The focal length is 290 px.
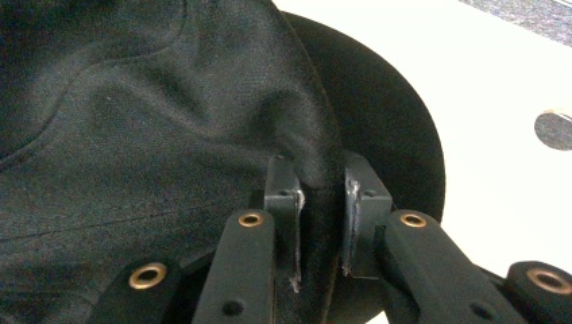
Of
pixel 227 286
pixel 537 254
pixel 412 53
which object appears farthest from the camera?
pixel 412 53

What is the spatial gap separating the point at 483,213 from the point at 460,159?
63 millimetres

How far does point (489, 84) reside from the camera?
13.58 inches

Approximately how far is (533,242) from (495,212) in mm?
42

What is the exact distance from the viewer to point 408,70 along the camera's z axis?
0.376 m

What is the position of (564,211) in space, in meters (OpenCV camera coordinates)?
(0.284, 0.051, 0.297)

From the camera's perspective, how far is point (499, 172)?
321 mm

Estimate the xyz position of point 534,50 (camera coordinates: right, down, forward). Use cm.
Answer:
(29.1, -12.9, 33.9)

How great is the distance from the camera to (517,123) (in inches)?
12.89

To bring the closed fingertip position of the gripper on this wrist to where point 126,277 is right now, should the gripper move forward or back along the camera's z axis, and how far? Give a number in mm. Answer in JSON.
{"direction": "back", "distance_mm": 54}

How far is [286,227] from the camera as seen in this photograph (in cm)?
8.0

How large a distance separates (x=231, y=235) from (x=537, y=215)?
36.3 cm

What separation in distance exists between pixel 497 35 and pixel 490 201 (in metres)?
0.204

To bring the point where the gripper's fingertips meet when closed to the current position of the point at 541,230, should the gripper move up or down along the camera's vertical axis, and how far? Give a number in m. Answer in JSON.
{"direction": "down", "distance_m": 0.064}

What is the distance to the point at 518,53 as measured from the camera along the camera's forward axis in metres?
0.343

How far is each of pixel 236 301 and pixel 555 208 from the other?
1.247 ft

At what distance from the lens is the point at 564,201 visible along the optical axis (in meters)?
0.299

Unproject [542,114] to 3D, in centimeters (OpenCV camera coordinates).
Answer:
(28.5, -5.3, 32.3)

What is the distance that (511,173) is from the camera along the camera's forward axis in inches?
12.51

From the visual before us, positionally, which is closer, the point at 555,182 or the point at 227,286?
the point at 227,286

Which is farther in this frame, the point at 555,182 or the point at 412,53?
the point at 412,53

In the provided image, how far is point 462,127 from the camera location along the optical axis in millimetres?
343

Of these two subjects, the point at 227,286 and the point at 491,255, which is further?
the point at 491,255

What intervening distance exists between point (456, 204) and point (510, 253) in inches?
2.67

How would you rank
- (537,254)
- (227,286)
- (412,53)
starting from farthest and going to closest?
1. (412,53)
2. (537,254)
3. (227,286)

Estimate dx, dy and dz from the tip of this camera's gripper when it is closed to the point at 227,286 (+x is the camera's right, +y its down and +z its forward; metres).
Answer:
(-0.019, 0.016, -0.059)

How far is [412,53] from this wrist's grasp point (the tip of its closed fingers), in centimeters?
34.3
